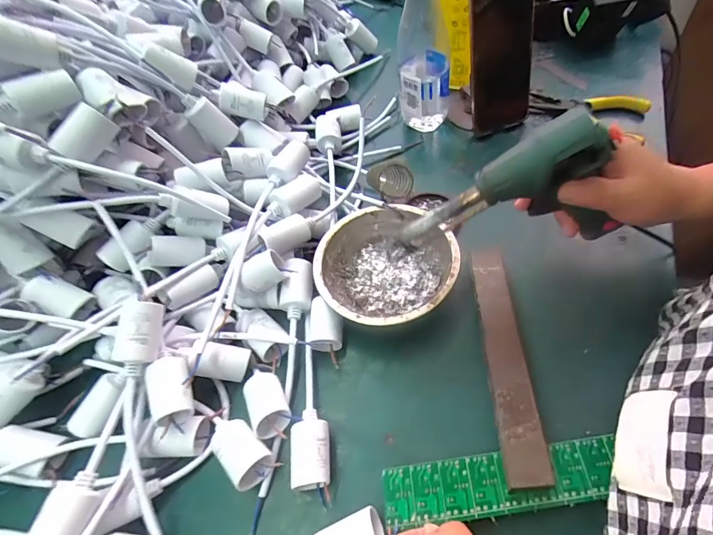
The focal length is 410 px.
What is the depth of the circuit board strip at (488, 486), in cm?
29.1
